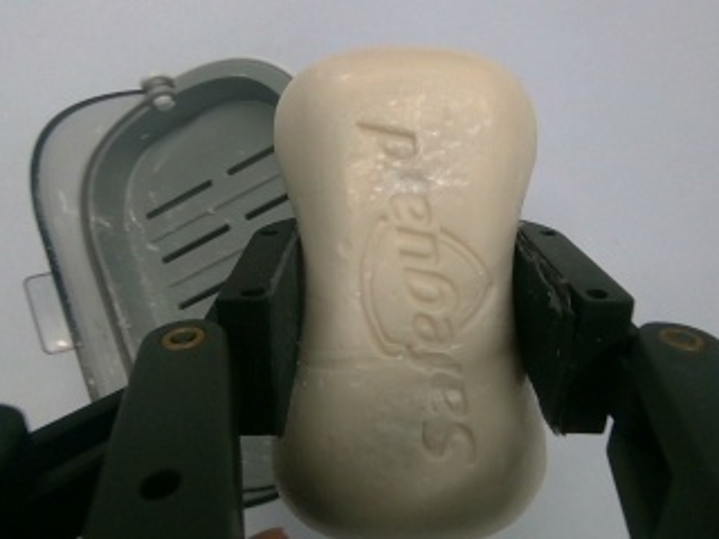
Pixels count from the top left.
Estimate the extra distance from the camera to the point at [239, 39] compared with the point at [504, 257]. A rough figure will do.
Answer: 11 centimeters
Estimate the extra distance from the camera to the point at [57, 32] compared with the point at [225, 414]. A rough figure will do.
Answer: 14 centimeters
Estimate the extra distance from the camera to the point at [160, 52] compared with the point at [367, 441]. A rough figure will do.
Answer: 12 centimeters
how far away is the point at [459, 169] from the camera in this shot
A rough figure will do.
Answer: 9 centimeters
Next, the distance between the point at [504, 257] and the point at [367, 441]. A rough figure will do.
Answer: 4 centimeters
